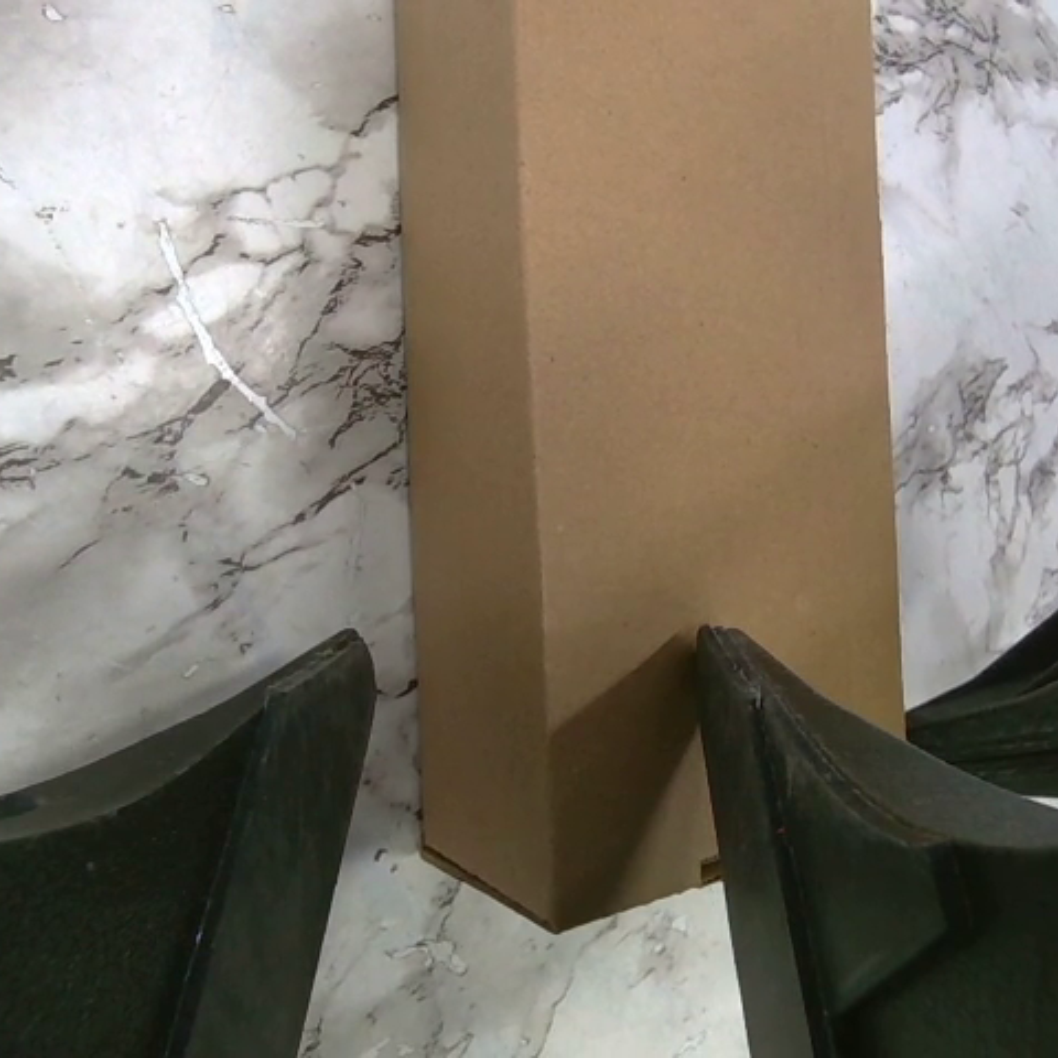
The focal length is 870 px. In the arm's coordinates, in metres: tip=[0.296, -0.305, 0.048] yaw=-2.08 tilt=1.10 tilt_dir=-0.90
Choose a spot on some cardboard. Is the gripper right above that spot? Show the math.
Cardboard: at (646, 318)
Spot straight below the gripper: (532, 647)
Gap right in the picture ≈ 0.011 m
Gap up in the picture ≈ 0.056 m
Picture right, in the arm's axes = (cos(yaw), sin(yaw)) = (cos(-2.08), sin(-2.08)) = (-0.487, -0.873)
Picture up, in the arm's axes = (-sin(yaw), cos(yaw)) = (0.873, -0.487)
Move = gap right × picture right + gap up × picture up = 0.011 × (-0.487, -0.873) + 0.056 × (0.873, -0.487) = (0.044, -0.037) m
Target = tip + move = (0.296, -0.305) + (0.044, -0.037) = (0.340, -0.342) m
Length of the move = √(0.044² + (-0.037)²) = 0.057 m
Lined up (within 0.02 m)? 0.057 ≥ 0.02, so no
